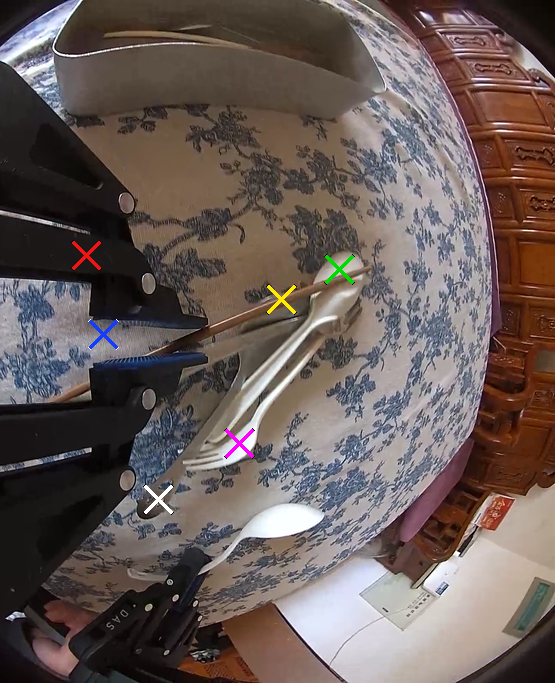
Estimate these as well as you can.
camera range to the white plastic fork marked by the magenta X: 14.1 cm
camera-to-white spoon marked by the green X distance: 15.8 cm
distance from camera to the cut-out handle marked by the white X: 12.4 cm
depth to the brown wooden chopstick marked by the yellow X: 15.2 cm
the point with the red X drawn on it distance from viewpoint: 5.1 cm
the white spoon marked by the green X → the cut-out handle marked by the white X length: 17.9 cm
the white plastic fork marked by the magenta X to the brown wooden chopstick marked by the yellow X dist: 8.7 cm
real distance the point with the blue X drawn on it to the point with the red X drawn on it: 7.5 cm
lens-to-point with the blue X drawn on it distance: 11.4 cm
